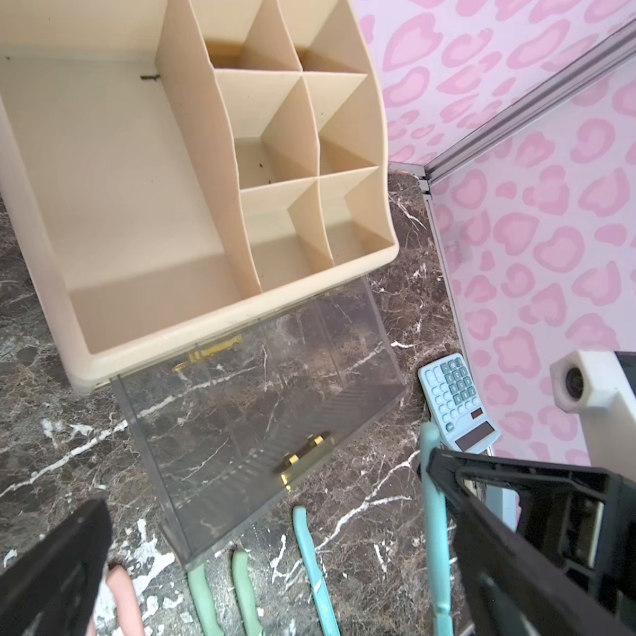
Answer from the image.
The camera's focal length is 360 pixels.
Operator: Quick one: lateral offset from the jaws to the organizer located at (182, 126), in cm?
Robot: left 5.6 centimeters
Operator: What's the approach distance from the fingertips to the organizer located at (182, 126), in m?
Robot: 0.163 meters
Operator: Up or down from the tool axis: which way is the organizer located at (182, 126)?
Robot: up
